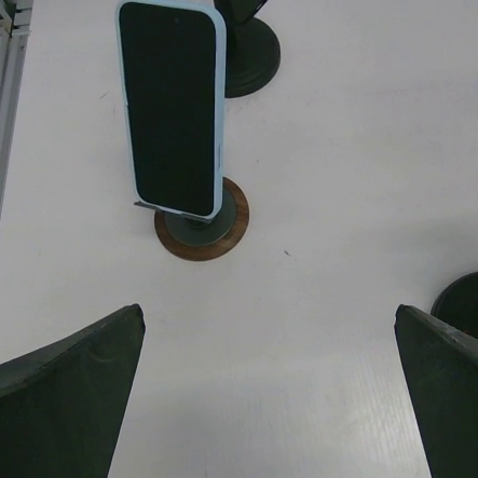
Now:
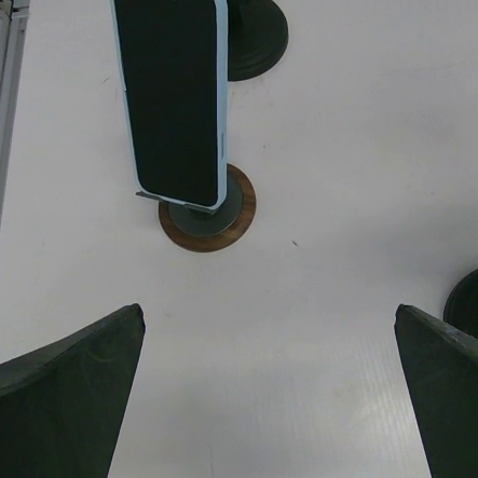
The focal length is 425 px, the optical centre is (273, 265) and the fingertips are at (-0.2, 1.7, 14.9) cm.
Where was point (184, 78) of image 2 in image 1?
[184, 95]
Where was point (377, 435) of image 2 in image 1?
[366, 438]
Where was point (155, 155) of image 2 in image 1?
[154, 167]
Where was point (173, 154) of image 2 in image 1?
[171, 166]
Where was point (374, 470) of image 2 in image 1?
[365, 472]
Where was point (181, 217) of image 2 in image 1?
[177, 227]
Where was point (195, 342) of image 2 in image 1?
[190, 349]
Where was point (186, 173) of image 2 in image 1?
[183, 184]
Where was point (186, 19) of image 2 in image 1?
[187, 40]
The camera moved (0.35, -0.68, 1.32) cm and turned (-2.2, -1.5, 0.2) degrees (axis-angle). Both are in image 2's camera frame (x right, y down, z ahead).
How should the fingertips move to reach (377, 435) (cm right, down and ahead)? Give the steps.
In image 1: (366, 438)
Lens distortion: small
With the camera's turn undone = (366, 438) rotated by (2.2, 1.5, -0.2) degrees = (377, 420)
Shift in y = 420 - 435 = -15 px
Pixels from centre = 420 - 265 = 155 px
Depth = (focal length * move down - pixels from centre * move ahead) / shift = (425 * (-0.68) - 155 * 1.32) / (-15) = (-289 - 204.6) / (-15) = -493.6 / (-15) = 32.9 cm
Right of the camera = (x - centre x) * depth / focal length = (377 - 273) * 32.9 / 425 = 8.1 cm
Down from the camera = (y - centre y) * depth / focal length = (435 - 265) * 32.9 / 425 = 13.2 cm
From the fingertips = (right, down, depth) - fingertips = (8.1, 13.2, 32.9) - (-0.2, 1.7, 14.9) = (8.3, 11.5, 18.0) cm
Would the fingertips close on that exact spot? no
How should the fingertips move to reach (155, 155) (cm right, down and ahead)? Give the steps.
In image 1: (154, 167)
Lens distortion: small
With the camera's turn undone = (154, 167) rotated by (2.2, 1.5, -0.2) degrees = (164, 151)
Shift in x = 164 - 155 = 9 px, too small to triangulate
Depth: about 31.2 cm
Right of the camera = (x - centre x) * depth / focal length = (155 - 273) * 31.2 / 425 = -8.7 cm
Down from the camera = (y - centre y) * depth / focal length = (155 - 265) * 31.2 / 425 = -8.1 cm
From the fingertips = (right, down, depth) - fingertips = (-8.7, -8.1, 31.2) - (-0.2, 1.7, 14.9) = (-8.5, -9.8, 16.3) cm
Would the fingertips close on that exact spot? no
